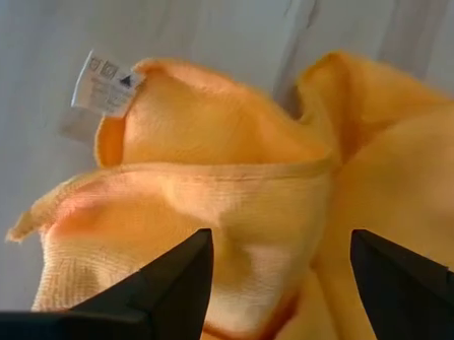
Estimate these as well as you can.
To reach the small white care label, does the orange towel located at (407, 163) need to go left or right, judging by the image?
left
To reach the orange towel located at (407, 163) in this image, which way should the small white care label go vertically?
down
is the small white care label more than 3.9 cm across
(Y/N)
N
